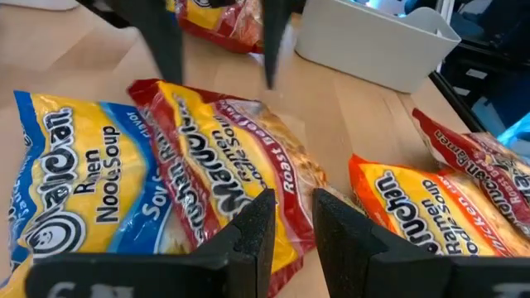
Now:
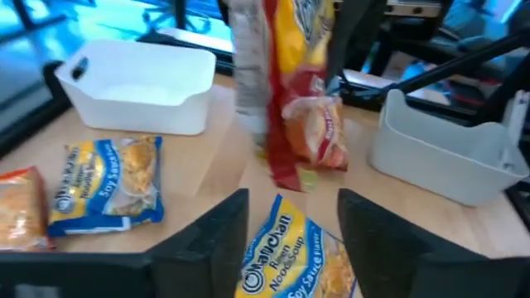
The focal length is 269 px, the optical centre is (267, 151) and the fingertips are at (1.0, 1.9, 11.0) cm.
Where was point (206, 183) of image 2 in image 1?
[68, 58]
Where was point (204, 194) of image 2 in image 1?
[64, 68]
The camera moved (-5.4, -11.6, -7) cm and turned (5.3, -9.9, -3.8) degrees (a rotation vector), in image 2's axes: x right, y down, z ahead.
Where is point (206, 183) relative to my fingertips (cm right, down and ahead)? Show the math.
Match in image 1: (68, 58)
Lens distortion: small
Without the rotation = (68, 58) rotated by (-5.3, 9.9, 3.8) degrees = (141, 83)
Shift in y = 83 - 183 = -100 px
Pixels from centre = 83 - 151 = -68 px
Depth = (focal length · move down - pixels from centre · move ahead) / shift = (269 · (-11.6) - (-68) · (-7)) / (-100) = (-3120.4 - 476) / (-100) = -3596.4 / (-100) = 36.0 cm
Right of the camera = (x - centre x) · depth / focal length = (206 - 267) · 36.0 / 269 = -8.2 cm
Down from the camera = (y - centre y) · depth / focal length = (183 - 151) · 36.0 / 269 = 4.3 cm
From the fingertips = (right, down, depth) - fingertips = (-8.2, 4.3, 36.0) - (1.0, 1.9, 11.0) = (-9.2, 2.4, 25.0) cm
Between the fingers? no
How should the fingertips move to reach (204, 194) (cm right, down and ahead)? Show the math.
Match in image 1: (64, 68)
Lens distortion: small
Without the rotation = (64, 68) rotated by (-5.3, 9.9, 3.8) degrees = (137, 91)
Shift in y = 91 - 194 = -103 px
Pixels from centre = 91 - 151 = -60 px
Depth = (focal length · move down - pixels from centre · move ahead) / shift = (269 · (-11.6) - (-60) · (-7)) / (-103) = (-3120.4 - 420) / (-103) = -3540.4 / (-103) = 34.4 cm
Right of the camera = (x - centre x) · depth / focal length = (204 - 267) · 34.4 / 269 = -8.1 cm
Down from the camera = (y - centre y) · depth / focal length = (194 - 151) · 34.4 / 269 = 5.5 cm
From the fingertips = (right, down, depth) - fingertips = (-8.1, 5.5, 34.4) - (1.0, 1.9, 11.0) = (-9.1, 3.6, 23.4) cm
Between the fingers? no
